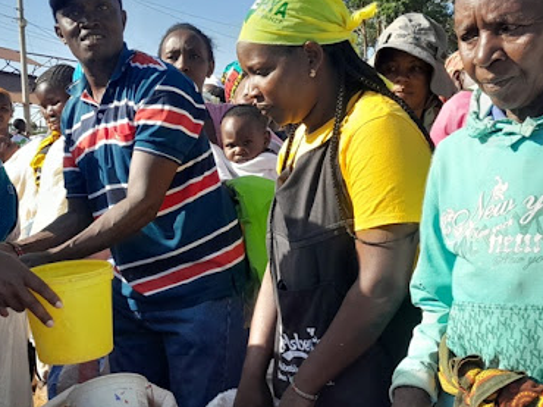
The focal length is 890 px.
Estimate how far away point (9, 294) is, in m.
1.68
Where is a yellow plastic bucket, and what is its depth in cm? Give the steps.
Pixel: (75, 312)
Edge pixels: (66, 365), (85, 260)
Apparent size = √((85 - 66)² + (365 - 260)²) = 107 px
Physical size ≈ 22.9 cm
Depth = focal length × physical size / apparent size = 890 × 22.9 / 107 = 190.5 cm
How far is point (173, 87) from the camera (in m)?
2.25
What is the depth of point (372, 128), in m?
1.71
